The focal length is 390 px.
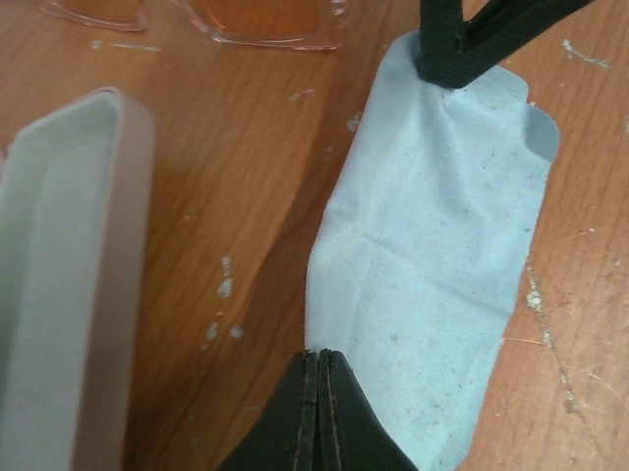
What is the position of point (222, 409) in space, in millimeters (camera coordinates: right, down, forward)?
(-30, 59, 131)

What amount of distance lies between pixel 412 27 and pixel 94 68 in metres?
0.14

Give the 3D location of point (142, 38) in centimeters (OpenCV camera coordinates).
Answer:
(-7.6, -9.0, 17.3)

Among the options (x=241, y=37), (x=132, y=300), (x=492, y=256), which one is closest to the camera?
(x=132, y=300)

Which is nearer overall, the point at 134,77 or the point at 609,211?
the point at 609,211

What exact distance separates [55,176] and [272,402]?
5.02 inches

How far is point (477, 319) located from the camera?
126 millimetres

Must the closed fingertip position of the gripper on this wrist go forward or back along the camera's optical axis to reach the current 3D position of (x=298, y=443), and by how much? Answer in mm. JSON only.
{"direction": "back", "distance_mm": 37}

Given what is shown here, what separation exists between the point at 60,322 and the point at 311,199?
97 millimetres

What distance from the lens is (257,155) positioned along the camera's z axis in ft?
0.50

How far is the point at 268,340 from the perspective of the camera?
13.5 centimetres

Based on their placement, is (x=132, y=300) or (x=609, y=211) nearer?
(x=132, y=300)

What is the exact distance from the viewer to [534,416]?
0.12 metres

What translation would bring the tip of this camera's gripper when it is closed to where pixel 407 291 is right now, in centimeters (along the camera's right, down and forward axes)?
(2.9, -1.7, 2.8)

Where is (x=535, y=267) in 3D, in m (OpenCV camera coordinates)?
(0.079, 0.011, 0.134)

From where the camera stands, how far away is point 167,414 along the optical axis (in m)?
0.13

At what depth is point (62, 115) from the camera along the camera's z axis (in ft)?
0.44

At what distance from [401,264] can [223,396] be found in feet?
0.25

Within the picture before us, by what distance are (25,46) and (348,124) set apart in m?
0.16

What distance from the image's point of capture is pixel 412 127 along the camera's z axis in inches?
5.03

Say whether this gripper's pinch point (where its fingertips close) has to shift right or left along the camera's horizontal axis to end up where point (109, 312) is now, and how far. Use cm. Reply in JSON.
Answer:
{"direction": "left", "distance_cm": 5.6}

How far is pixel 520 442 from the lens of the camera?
0.12 metres

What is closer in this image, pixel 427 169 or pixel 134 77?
pixel 427 169

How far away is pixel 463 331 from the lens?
0.12 m

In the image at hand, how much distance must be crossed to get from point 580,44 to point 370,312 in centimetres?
14.1

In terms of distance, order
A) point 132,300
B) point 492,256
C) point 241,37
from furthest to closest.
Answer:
1. point 241,37
2. point 492,256
3. point 132,300

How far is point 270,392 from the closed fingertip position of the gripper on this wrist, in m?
0.04
